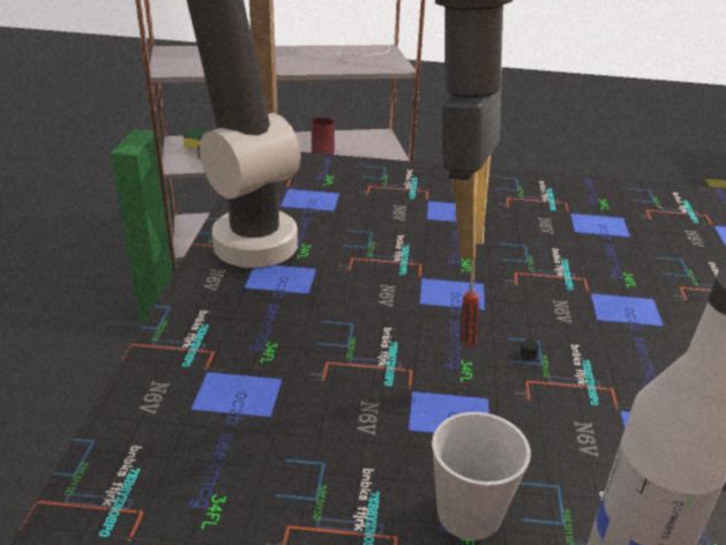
Who is nearer to the camera, the screwdriver at (470, 311) or the bottle at (673, 458)?
=> the bottle
depth from camera for the cup at (478, 460)
(Unit: inches) A rough figure will do.
=> 26 inches
What distance separates pixel (423, 398) from the camera, in inches? A rough figure will do.
=> 31 inches
Quick one: depth of pixel (181, 152), in inches? A rough figure will do.
=> 87 inches
